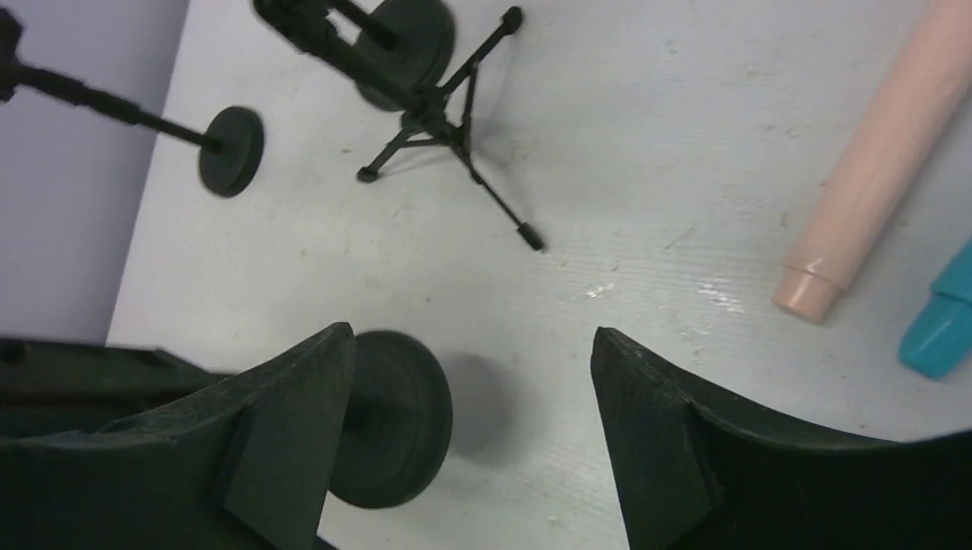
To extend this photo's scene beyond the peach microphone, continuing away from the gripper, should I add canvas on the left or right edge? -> right
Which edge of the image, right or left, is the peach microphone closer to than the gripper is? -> right
